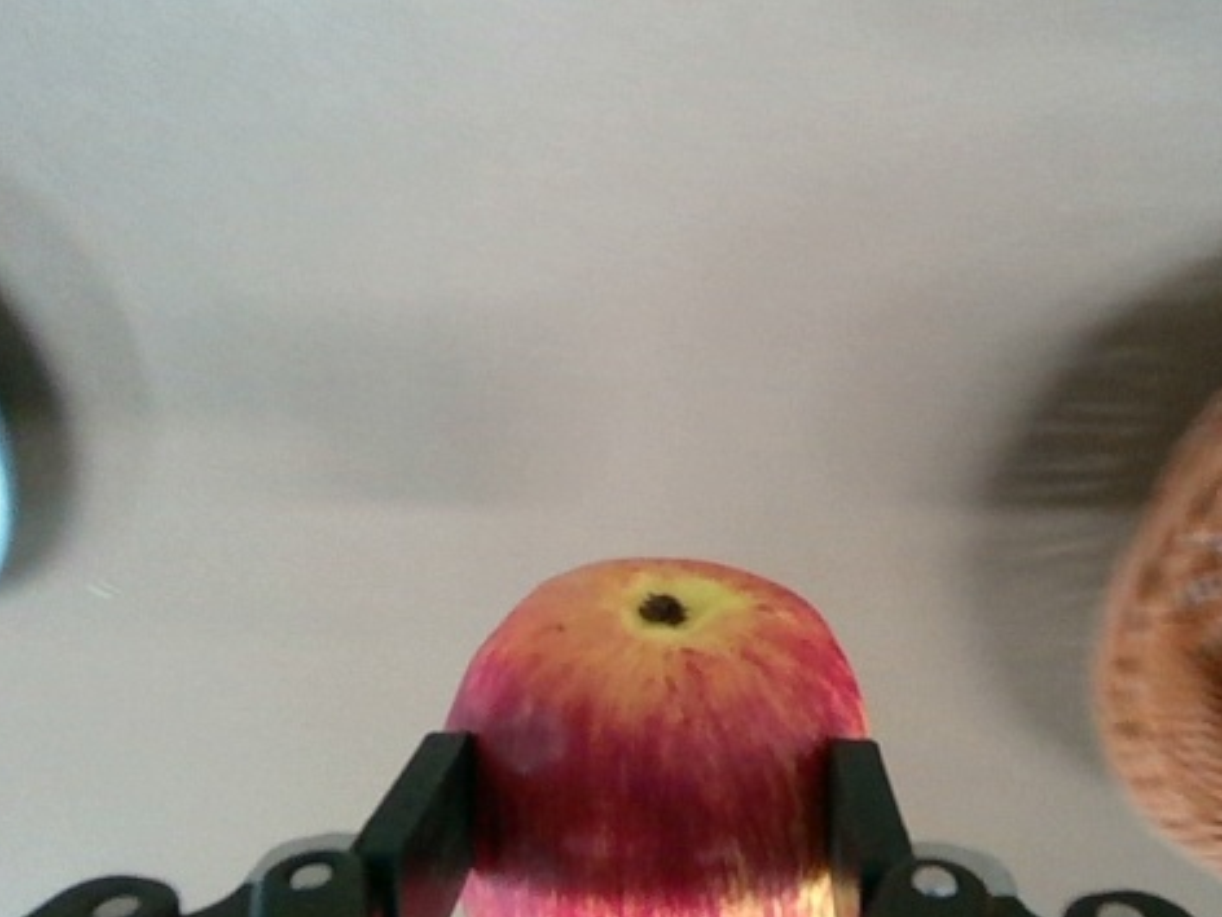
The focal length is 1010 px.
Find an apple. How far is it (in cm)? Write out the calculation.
Pixel: (656, 783)
Endpoints: (480, 796), (824, 796)
Span in the image = 824 - 480 = 344 px
Physical span: about 5.0 cm
Distance from the camera = focal length * physical span / span in the image = 1010 * 5.0 / 344 = 14.7 cm
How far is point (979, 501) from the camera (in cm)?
35.4
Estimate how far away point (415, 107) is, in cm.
30.7
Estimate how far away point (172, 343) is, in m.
0.35
